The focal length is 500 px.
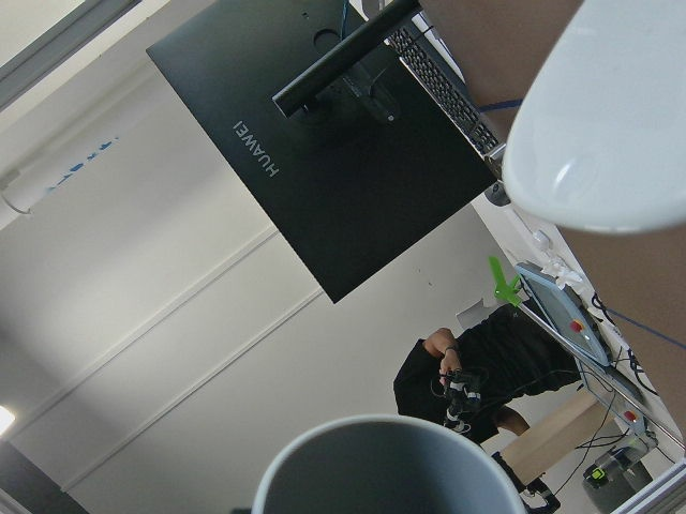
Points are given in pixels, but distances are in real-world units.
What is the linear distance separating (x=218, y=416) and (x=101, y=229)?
1.201 meters

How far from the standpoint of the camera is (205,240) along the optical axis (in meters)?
2.661

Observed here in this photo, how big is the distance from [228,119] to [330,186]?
20.1 cm

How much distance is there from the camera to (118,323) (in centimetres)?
267.7

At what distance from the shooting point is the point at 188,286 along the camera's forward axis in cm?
268.2

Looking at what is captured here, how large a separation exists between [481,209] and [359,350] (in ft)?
5.176

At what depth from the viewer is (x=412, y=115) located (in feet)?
2.533

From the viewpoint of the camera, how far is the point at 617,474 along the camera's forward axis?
1.475 meters

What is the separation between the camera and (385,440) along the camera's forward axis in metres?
0.166

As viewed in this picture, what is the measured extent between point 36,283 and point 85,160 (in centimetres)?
91.5

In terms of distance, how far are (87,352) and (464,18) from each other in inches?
107.00

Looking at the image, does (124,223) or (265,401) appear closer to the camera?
(124,223)

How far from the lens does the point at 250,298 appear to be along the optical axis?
272.1cm

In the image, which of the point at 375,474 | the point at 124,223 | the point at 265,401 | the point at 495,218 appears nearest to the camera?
the point at 375,474

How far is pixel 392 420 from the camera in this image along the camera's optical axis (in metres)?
0.163

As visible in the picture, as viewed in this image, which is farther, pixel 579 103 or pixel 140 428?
pixel 140 428

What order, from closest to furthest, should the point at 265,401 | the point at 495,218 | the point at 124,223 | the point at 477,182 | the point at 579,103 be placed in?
1. the point at 579,103
2. the point at 477,182
3. the point at 495,218
4. the point at 124,223
5. the point at 265,401

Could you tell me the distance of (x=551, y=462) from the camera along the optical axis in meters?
1.633

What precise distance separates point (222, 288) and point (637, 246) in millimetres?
2341

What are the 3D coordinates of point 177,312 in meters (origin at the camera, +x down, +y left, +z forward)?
(0.310, 0.908, 2.697)

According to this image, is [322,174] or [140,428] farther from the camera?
[140,428]

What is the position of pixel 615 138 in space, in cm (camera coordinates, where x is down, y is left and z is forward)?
(-2.8, -6.4, 11.7)

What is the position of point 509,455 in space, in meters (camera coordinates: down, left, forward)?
(0.676, -0.557, 1.668)
